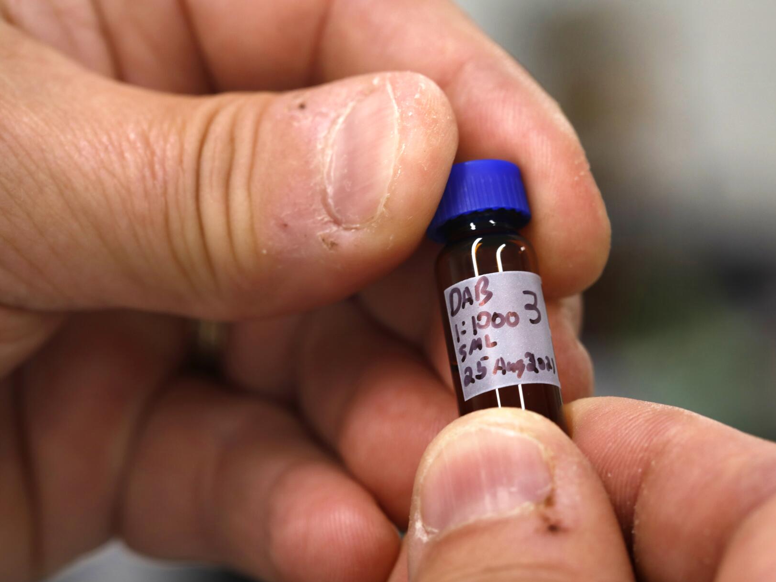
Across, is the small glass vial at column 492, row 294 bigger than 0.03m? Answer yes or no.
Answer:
No
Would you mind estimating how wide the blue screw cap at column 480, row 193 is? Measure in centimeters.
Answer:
Approximately 1.2cm
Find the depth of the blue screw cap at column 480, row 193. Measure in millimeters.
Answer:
Approximately 107mm
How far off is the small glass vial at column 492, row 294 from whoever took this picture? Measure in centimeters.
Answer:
Approximately 10.1cm
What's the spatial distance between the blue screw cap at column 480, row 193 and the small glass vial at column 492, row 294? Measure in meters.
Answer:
Approximately 0.013m
